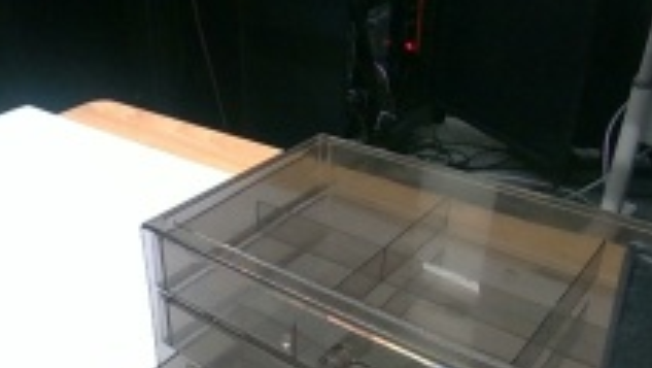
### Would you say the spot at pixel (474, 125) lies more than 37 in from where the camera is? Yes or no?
Yes.

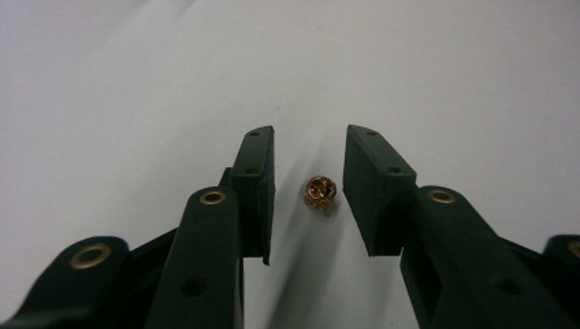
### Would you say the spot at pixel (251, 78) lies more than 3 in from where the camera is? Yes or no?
Yes.

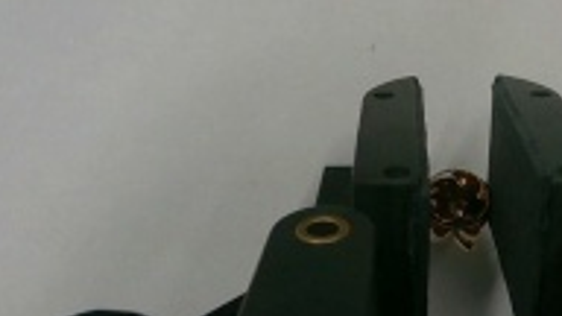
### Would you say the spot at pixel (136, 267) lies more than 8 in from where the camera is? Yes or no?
No.

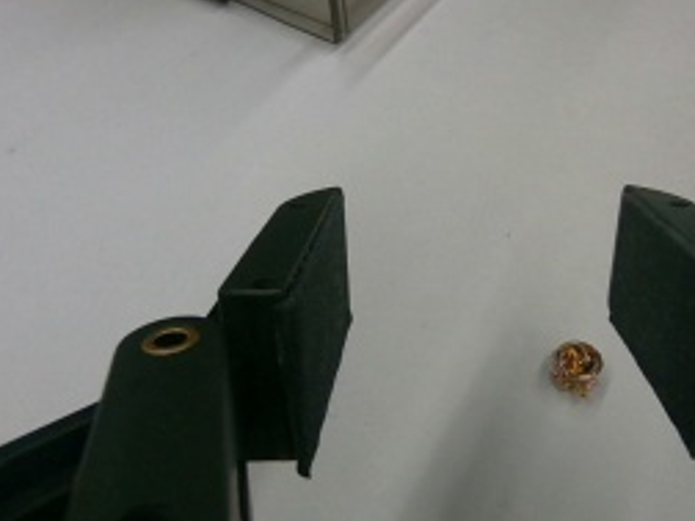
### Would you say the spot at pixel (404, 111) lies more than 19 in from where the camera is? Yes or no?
No.

